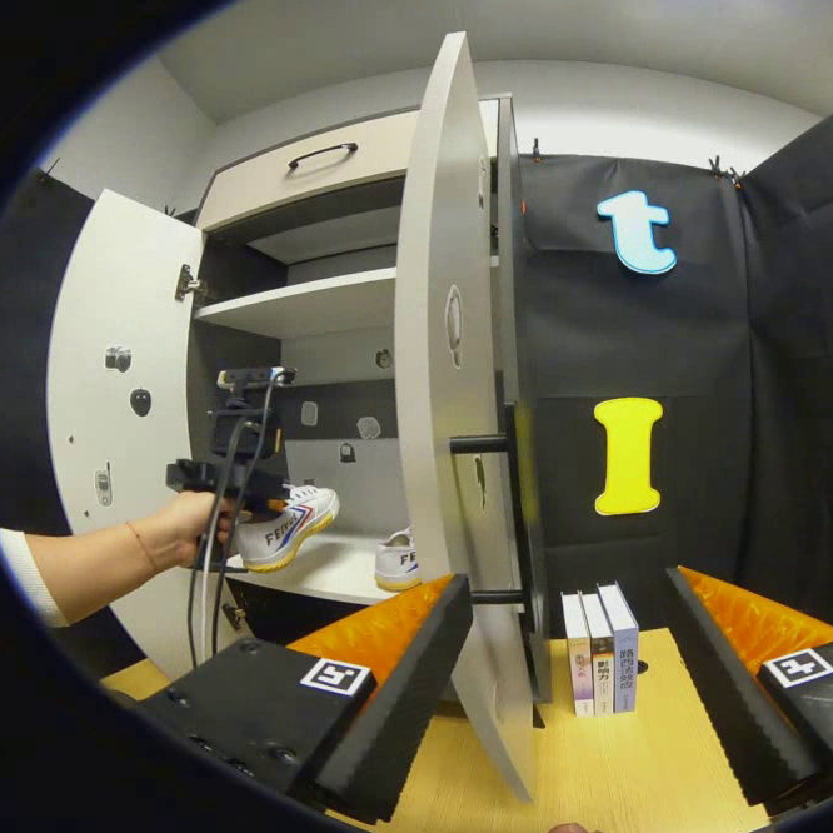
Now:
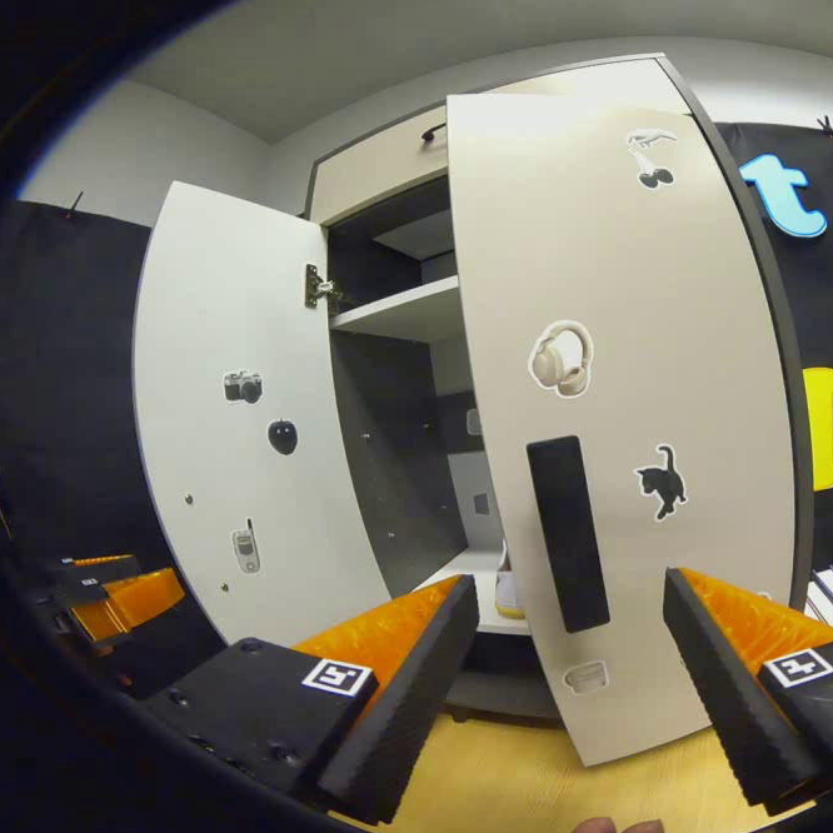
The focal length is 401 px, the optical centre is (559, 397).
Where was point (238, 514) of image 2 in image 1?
[101, 457]
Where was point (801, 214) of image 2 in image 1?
[650, 251]
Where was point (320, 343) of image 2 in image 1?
[182, 331]
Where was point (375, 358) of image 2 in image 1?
[226, 348]
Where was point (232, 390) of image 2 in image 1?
[110, 360]
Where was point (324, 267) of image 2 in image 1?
[197, 267]
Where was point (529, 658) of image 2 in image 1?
hidden
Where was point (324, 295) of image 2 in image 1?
[191, 291]
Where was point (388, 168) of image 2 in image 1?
[266, 187]
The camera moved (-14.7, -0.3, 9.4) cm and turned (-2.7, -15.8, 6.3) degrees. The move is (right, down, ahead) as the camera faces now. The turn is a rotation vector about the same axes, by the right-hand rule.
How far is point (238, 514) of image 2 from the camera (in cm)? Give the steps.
Match in image 1: (101, 457)
Lens distortion: too large to triangulate
Depth by eye: about 26.2 cm
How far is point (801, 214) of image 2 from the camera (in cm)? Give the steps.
Match in image 1: (650, 251)
Lens distortion: too large to triangulate
Depth by eye: about 76.7 cm
